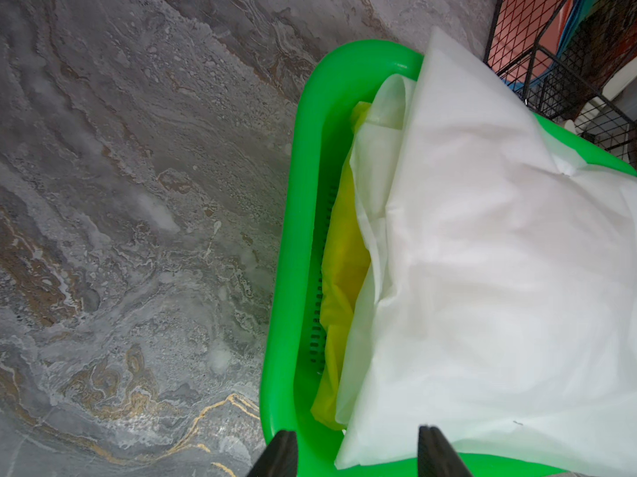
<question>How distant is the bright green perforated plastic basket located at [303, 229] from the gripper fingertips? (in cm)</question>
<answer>9.7 cm</answer>
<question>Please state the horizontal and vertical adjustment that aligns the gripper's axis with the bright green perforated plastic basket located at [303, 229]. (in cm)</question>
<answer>left 2.9 cm and up 3.4 cm</answer>
